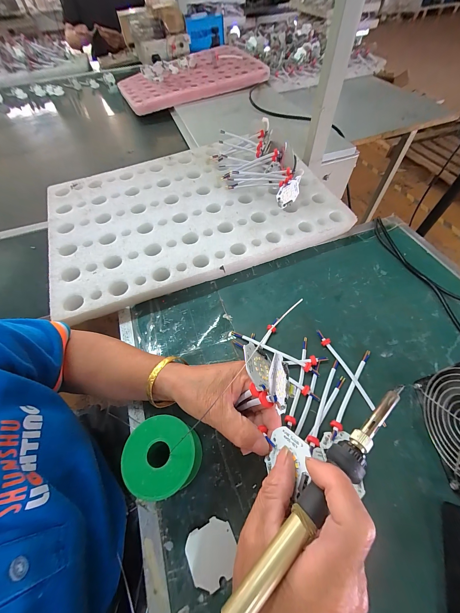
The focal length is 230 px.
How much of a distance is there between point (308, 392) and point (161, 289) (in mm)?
270

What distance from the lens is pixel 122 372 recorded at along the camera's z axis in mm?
266

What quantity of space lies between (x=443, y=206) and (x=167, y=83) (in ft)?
3.699

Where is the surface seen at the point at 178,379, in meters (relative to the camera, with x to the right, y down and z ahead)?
(-0.052, 0.073, 0.232)

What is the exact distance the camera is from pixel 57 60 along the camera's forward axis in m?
1.209

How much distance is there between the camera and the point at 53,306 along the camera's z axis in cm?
35.6

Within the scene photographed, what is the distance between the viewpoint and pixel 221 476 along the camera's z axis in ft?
0.873

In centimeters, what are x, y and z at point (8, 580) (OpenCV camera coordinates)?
(-14.3, 17.6, 14.8)

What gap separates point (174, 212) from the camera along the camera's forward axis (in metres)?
0.460

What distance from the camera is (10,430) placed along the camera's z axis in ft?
0.613

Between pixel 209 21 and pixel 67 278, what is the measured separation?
4.785 feet

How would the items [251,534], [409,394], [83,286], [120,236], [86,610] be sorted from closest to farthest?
[251,534]
[86,610]
[409,394]
[83,286]
[120,236]

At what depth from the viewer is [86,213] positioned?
0.465m

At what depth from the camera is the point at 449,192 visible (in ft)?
2.592

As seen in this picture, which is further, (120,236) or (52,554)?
(120,236)

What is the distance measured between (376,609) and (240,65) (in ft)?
4.685

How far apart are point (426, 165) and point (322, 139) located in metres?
1.954

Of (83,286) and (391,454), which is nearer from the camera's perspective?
(391,454)

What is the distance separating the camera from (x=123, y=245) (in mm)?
414

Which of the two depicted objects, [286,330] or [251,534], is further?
[286,330]

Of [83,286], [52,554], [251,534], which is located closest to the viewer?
[251,534]

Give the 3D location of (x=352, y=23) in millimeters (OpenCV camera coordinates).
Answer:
(219, -504, 410)

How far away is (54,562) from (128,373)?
15.0 cm
